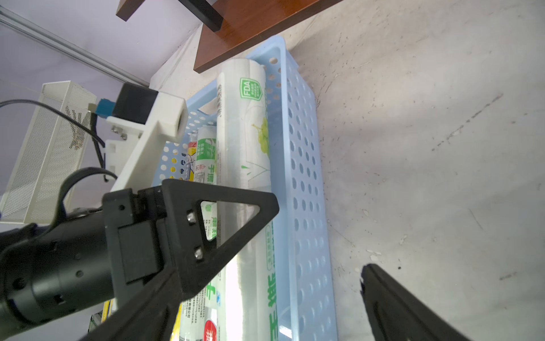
**Question:** how much to move the arm left or right and up or down so it lines up with the light blue basket at 305,303
Use m. Roughly is fine.
**Answer:** 0.02m to the right and 0.05m down should do it.

**Question:** how much to move the arm left or right and up or down so it lines up with the plastic wrap roll at 248,317
Use m. Roughly is fine.
**Answer:** 0.02m to the left and 0.06m down should do it.

**Question:** Depth reading at the light blue basket at 305,303 (m)? Roughly is fine.
**Answer:** Its depth is about 0.13m.

**Question:** Does the TCP fall short of the plastic wrap roll at 248,317 after 0.026m along its heading?
**Answer:** nope

